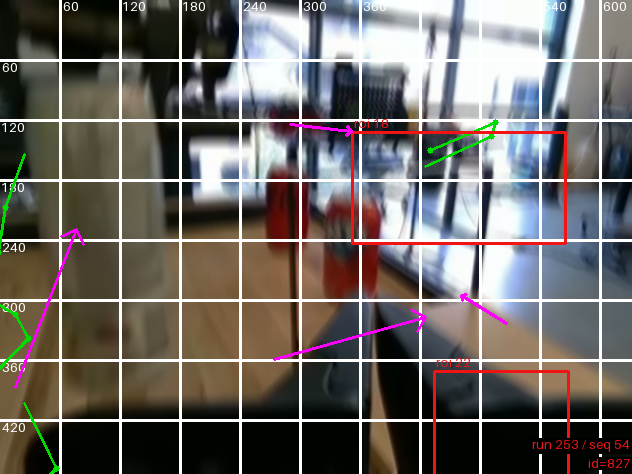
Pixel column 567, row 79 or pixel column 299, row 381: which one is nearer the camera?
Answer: Of pixel column 567, row 79 and pixel column 299, row 381, the camera is closer to pixel column 299, row 381.
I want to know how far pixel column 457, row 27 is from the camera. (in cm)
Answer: The z-distance from the camera to pixel column 457, row 27 is 421.8 centimeters.
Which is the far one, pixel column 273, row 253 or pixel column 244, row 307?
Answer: From the camera's viewpoint, the farther of pixel column 273, row 253 and pixel column 244, row 307 is pixel column 273, row 253.
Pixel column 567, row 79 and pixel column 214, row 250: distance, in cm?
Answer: Between pixel column 567, row 79 and pixel column 214, row 250, the distance is 518.1 centimeters.
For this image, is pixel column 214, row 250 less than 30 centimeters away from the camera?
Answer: no
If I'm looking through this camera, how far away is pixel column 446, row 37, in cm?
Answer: From where the picture was taken, pixel column 446, row 37 is about 423.4 centimeters away.
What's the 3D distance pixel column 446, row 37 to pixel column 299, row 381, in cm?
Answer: The straight-line distance between pixel column 446, row 37 and pixel column 299, row 381 is 482.6 centimeters.
